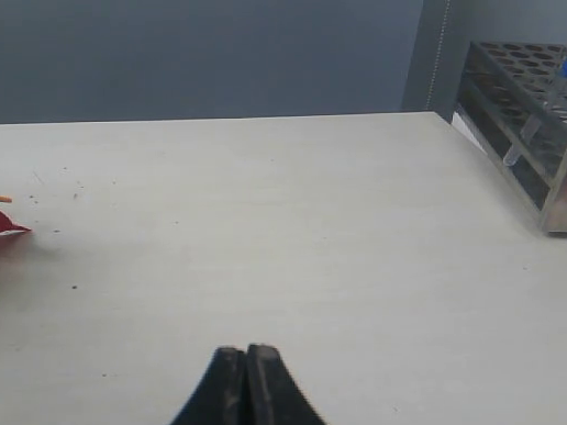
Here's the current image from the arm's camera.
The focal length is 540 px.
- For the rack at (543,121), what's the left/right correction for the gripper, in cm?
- Something like 25.3 centimetres right.
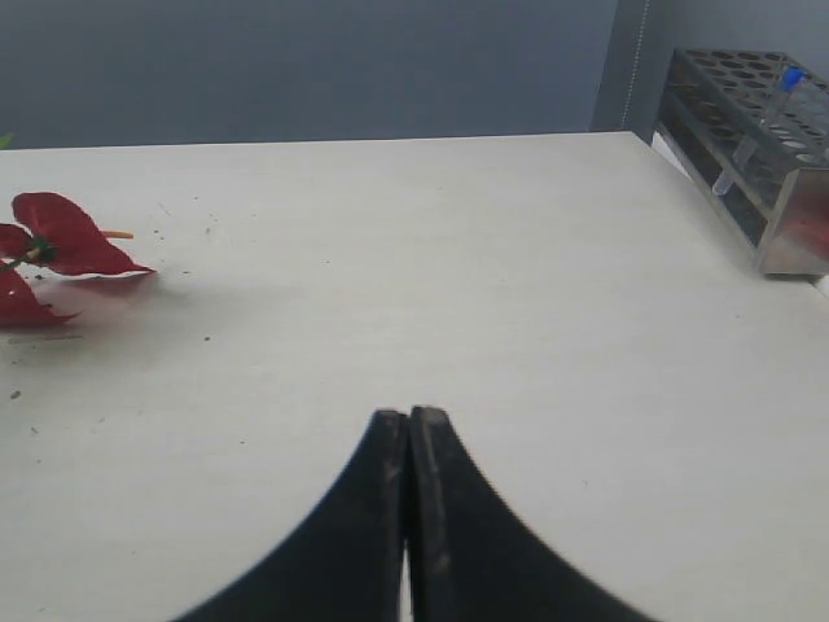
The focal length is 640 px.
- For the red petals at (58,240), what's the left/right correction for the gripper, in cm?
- Something like 21.8 centimetres left.
